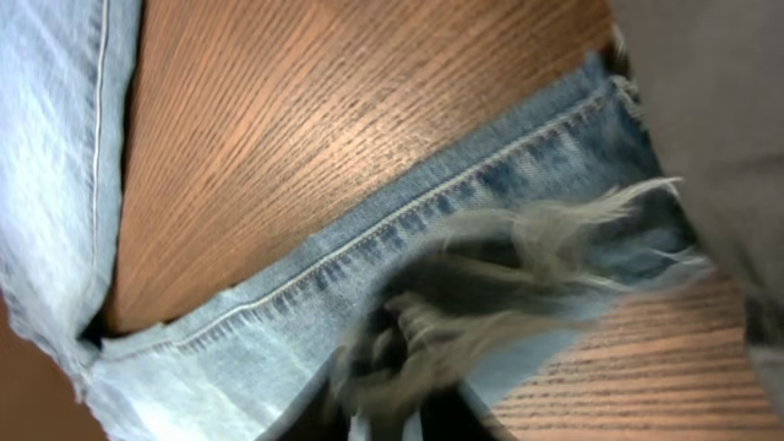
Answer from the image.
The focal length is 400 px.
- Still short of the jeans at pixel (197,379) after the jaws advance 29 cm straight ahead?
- nope
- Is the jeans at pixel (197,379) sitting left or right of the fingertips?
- I'd say left.
